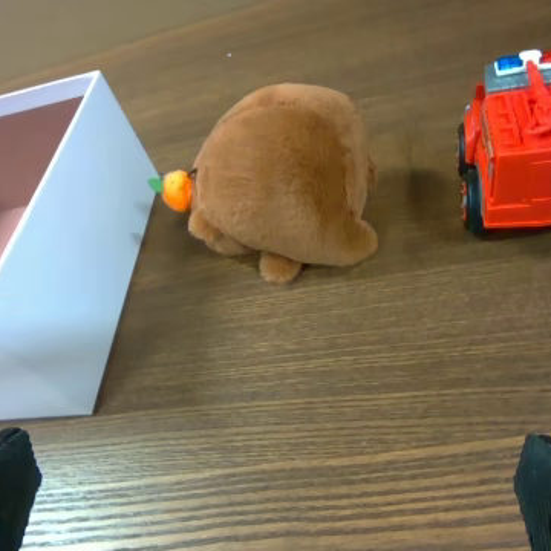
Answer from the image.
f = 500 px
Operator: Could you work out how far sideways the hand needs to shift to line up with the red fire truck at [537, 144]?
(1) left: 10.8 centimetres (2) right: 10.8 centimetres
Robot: (2)
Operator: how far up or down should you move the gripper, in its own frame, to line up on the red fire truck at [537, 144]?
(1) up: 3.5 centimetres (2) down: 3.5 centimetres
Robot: (1)
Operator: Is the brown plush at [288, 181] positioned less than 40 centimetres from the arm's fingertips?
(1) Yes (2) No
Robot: (1)
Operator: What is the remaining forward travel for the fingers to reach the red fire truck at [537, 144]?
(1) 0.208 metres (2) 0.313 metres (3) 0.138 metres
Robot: (3)
